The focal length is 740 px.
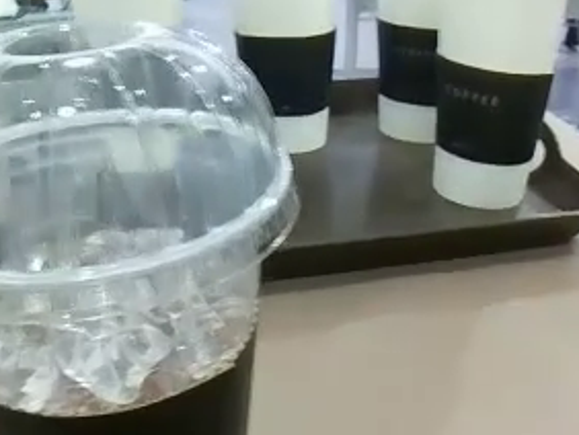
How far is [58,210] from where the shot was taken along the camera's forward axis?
127 mm

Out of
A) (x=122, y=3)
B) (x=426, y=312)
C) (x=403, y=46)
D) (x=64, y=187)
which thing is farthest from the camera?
(x=403, y=46)

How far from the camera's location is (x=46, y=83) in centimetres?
13.3

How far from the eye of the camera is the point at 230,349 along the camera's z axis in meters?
0.156

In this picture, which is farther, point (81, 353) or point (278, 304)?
point (278, 304)

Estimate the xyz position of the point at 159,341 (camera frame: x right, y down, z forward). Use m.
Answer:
(-0.025, 0.024, 0.139)

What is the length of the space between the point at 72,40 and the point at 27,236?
43 mm

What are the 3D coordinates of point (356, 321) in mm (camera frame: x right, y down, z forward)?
(34, 51, 369)

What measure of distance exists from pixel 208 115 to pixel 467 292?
0.928 feet

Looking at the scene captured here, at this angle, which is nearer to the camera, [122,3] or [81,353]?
[81,353]

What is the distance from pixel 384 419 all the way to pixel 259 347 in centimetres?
7.4

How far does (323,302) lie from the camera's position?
1.261 ft

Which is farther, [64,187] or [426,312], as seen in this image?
[426,312]

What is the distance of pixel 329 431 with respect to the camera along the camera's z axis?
0.296 metres

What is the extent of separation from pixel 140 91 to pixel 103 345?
0.160 ft

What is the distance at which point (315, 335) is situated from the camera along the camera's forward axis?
14.13 inches

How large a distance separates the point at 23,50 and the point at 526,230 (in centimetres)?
34.3

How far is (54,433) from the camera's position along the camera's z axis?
14.2 cm

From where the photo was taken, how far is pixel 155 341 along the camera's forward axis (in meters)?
0.139

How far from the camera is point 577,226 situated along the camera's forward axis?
426mm

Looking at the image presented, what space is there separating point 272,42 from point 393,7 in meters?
0.098

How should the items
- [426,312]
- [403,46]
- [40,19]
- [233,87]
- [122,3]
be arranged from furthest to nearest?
1. [40,19]
2. [403,46]
3. [122,3]
4. [426,312]
5. [233,87]

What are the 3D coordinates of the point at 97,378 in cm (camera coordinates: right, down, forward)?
(-3.7, 3.1, 13.8)
